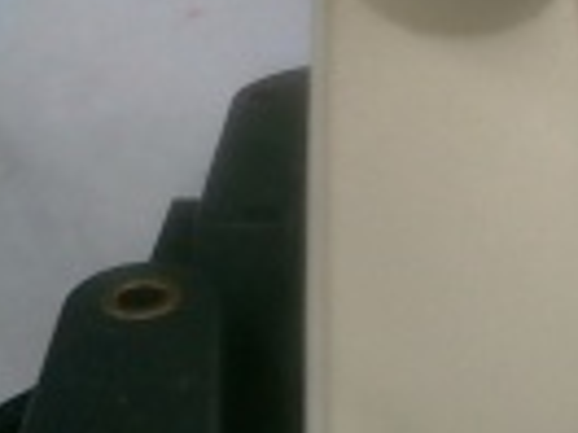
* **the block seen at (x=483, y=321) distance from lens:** 7.6 centimetres.
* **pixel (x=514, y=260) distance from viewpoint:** 7.8 centimetres.
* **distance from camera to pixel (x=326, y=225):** 8.2 centimetres.
